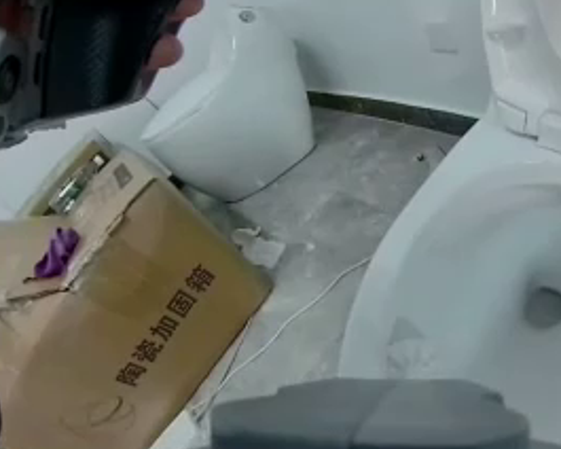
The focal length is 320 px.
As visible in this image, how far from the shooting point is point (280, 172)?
1.416m

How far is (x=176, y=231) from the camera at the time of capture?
78.0 centimetres

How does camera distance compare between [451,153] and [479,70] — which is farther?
[479,70]

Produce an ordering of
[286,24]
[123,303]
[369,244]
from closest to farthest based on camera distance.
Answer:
1. [123,303]
2. [369,244]
3. [286,24]

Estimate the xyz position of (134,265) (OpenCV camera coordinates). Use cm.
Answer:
(-33.6, 8.6, 74.3)

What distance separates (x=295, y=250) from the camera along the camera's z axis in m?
1.067

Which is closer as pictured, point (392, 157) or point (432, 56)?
point (432, 56)

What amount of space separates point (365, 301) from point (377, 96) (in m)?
1.137

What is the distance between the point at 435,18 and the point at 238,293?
0.955 m

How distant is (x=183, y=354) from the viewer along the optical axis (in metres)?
0.862

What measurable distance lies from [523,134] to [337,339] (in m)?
0.627

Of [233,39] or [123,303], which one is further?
[233,39]

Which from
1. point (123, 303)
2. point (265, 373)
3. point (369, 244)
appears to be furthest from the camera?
point (369, 244)

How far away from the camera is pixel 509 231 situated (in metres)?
0.404

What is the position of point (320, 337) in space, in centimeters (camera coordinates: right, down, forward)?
(9.5, 29.5, 80.1)

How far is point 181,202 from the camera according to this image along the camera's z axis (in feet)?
2.581

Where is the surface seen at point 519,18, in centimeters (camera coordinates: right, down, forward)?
(25.4, -25.8, 27.7)

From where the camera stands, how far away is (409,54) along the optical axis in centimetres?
93.9

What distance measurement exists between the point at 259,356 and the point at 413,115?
100.8cm

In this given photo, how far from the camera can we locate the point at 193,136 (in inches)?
47.69

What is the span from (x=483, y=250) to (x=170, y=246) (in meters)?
0.672

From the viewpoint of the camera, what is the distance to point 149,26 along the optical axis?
0.130 m

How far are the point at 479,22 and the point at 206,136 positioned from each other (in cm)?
95.8
